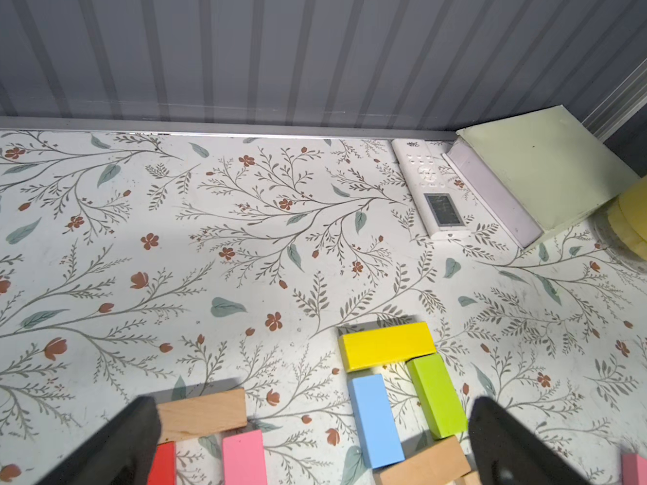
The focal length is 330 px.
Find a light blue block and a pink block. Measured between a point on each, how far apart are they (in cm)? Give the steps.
Light blue block: at (378, 437), depth ≈ 25.8 cm
Pink block: at (242, 449), depth ≈ 23.4 cm
Difference across the image ≈ 10.2 cm
Depth difference = 25.8 - 23.4 = 2.4 cm
Distance = sqrt(difference across the image^2 + depth difference^2) = sqrt(10.2^2 + 2.4^2) = 10.5 cm
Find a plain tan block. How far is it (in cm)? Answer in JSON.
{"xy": [201, 416], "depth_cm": 24.0}
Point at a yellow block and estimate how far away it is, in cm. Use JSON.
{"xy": [375, 347], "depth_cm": 29.9}
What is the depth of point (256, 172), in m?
0.400
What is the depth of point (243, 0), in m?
0.353
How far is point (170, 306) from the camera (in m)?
0.292
